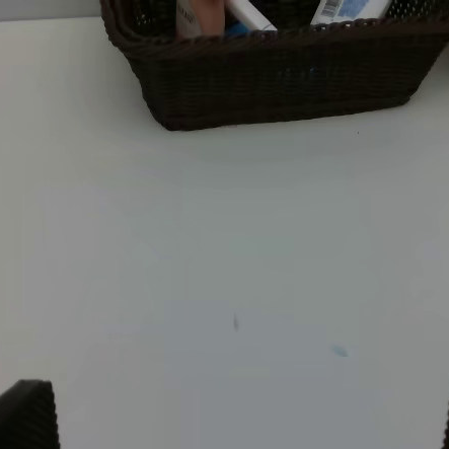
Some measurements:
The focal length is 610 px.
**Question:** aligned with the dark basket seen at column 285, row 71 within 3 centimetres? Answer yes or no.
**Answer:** No.

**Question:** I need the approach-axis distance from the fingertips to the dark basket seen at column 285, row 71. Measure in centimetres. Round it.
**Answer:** Approximately 38 centimetres.

